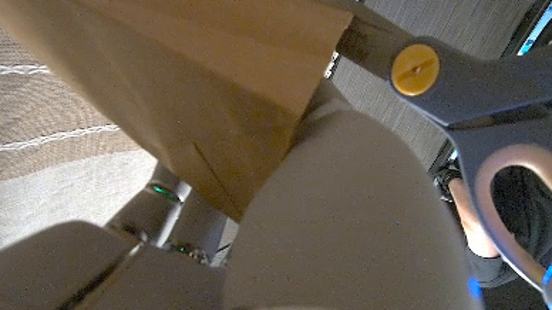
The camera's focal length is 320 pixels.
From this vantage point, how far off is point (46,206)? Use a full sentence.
The range from the camera to point (46,206) is 58.4 cm.
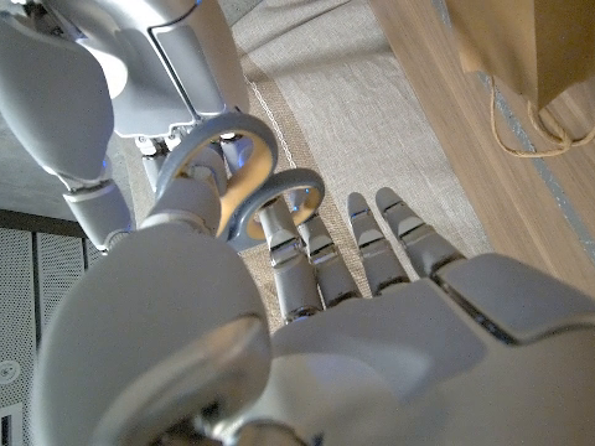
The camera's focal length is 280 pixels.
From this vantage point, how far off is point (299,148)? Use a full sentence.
The range from the camera to point (299,148) is 67.7 cm.
